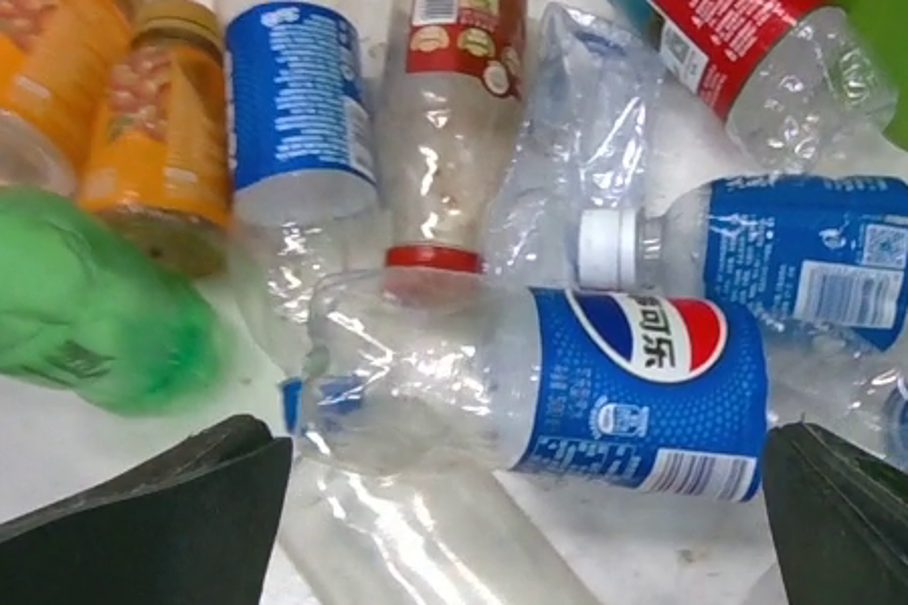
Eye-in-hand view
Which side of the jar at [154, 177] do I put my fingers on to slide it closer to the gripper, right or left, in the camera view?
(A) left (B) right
(A) left
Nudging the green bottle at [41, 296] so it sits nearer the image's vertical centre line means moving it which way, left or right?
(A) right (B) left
(A) right
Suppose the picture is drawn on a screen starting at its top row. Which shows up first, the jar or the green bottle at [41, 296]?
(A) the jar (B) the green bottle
(A) the jar
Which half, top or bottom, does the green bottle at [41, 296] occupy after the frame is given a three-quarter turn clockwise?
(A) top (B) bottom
(B) bottom
